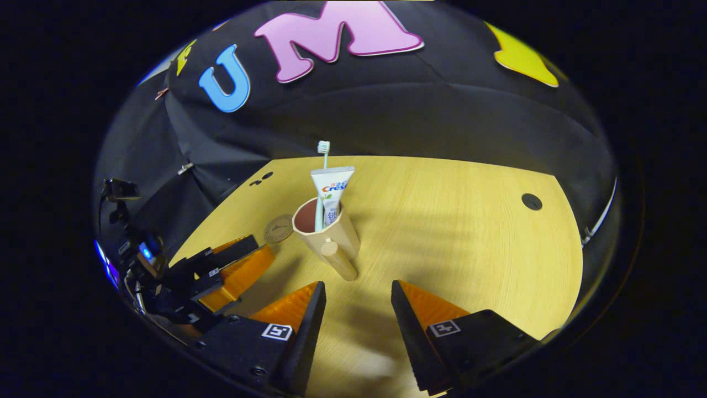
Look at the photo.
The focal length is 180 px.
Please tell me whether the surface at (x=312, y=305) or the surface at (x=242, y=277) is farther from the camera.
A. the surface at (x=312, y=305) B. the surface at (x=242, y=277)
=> B.
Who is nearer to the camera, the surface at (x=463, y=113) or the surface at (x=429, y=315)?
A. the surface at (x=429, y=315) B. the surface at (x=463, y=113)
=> A.
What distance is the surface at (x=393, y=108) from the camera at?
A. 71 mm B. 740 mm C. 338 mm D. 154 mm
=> C.
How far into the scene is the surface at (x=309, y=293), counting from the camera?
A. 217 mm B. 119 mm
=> B.
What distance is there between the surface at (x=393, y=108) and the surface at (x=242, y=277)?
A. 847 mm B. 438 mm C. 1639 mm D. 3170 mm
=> B.
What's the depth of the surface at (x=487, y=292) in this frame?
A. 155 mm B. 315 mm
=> A.
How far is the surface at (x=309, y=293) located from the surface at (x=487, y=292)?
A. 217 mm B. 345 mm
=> A.
